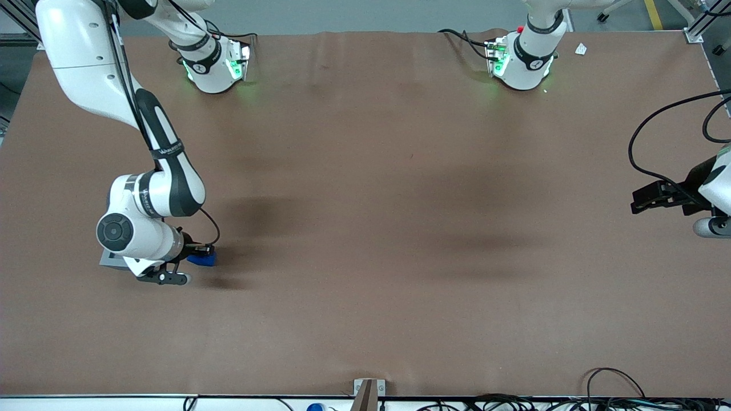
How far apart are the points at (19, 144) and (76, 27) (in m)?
0.925
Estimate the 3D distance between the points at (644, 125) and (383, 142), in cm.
84.5
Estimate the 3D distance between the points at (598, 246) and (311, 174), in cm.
87.3
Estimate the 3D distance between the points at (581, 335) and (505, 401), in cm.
27.7
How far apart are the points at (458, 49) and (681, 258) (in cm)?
94.3
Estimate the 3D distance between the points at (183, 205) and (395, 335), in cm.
62.0
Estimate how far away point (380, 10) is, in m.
2.477
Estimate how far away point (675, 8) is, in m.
2.438
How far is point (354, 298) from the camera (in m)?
1.045
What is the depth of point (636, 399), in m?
0.936
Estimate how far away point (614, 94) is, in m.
1.271
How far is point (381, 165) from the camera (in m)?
1.187
